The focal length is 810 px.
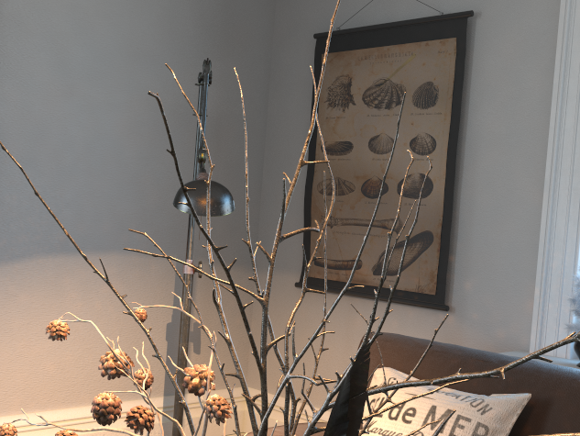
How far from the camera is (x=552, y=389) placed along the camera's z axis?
2.25 metres

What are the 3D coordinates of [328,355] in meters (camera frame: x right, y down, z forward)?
(0.17, 0.60, 3.57)

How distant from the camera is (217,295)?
96 cm

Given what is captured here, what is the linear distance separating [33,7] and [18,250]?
35.6 inches

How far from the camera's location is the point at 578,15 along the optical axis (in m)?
2.87

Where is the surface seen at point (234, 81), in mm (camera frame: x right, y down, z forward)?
(-258, -627, 3746)

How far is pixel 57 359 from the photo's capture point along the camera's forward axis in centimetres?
314

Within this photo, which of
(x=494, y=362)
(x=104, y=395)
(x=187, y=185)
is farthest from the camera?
(x=494, y=362)

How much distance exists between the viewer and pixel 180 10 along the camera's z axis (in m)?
3.50

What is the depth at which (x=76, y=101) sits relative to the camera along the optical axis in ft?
10.3

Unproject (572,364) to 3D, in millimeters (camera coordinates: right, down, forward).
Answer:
(916, 478, 2704)

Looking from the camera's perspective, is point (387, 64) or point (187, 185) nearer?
point (187, 185)

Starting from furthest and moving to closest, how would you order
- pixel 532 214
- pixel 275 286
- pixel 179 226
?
pixel 275 286 → pixel 179 226 → pixel 532 214

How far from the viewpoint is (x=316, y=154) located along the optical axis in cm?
363

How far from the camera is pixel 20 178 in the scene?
118 inches

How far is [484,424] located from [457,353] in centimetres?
32

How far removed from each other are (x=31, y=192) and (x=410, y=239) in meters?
1.49

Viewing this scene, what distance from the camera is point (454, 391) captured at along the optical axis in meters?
2.35

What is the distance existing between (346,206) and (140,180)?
34.7 inches

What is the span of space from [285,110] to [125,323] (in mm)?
1246

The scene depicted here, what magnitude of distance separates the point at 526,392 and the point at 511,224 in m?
0.88

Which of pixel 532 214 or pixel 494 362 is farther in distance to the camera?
pixel 532 214

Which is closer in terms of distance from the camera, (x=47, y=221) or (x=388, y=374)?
(x=388, y=374)
